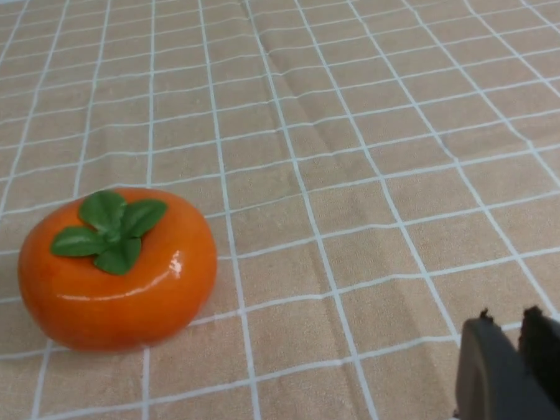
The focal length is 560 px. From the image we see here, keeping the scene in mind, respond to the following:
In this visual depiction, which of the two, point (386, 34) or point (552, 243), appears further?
point (386, 34)

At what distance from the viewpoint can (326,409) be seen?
23.6 centimetres

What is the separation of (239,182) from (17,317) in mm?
148

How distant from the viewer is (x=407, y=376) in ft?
0.801

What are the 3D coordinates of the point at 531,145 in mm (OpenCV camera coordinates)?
(158, -40, 354)

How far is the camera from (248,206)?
1.120 ft

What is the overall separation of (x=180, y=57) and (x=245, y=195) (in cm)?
21.0

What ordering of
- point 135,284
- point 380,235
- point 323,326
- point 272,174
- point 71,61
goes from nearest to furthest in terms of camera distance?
point 135,284 < point 323,326 < point 380,235 < point 272,174 < point 71,61

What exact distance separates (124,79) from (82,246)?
0.272 metres

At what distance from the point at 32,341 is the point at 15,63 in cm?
34.5

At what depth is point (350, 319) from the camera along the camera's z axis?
270 millimetres

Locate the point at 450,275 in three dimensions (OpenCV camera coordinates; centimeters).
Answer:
(8.6, 3.3, 28.4)

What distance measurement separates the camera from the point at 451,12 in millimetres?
507

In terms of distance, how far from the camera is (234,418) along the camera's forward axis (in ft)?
0.782

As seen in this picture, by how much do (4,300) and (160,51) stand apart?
28.8 cm

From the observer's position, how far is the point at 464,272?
0.284 metres

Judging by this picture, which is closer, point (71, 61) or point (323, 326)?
point (323, 326)

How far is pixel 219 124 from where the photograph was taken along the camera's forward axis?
0.414 meters

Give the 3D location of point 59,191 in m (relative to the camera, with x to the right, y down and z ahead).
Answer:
(-0.145, -0.012, 0.373)

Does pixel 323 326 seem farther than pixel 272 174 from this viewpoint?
No

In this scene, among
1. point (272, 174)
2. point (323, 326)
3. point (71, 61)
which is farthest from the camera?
point (71, 61)

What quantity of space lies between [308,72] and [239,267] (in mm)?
215

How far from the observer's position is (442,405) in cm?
23.2
